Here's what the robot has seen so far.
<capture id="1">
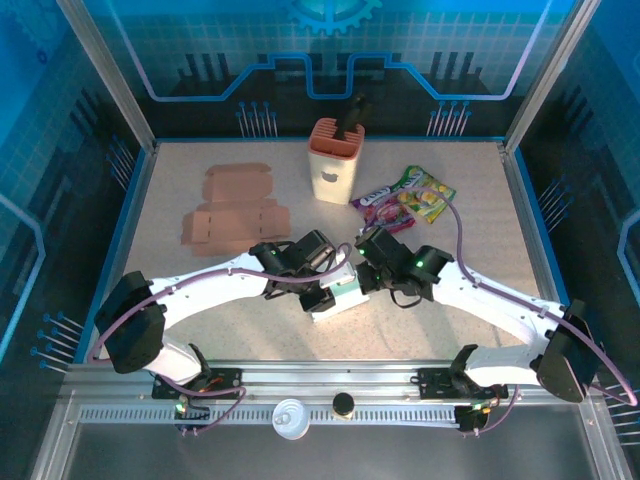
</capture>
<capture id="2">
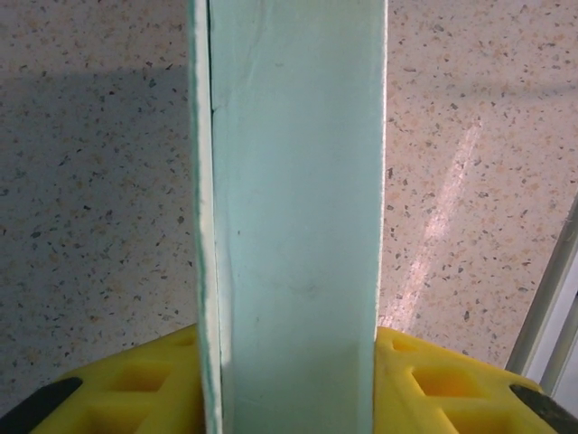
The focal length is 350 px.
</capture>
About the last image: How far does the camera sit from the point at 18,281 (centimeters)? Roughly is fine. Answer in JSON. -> {"answer_cm": 18}
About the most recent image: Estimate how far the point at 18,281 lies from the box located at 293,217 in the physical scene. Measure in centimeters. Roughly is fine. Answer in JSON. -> {"answer_cm": 18}
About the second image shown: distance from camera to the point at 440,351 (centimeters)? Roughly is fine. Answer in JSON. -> {"answer_cm": 7}
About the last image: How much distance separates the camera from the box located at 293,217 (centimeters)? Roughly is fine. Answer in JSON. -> {"answer_cm": 7}
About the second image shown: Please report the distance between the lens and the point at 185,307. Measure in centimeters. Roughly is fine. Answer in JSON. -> {"answer_cm": 18}
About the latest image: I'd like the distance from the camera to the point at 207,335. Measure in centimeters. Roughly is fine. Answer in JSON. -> {"answer_cm": 7}
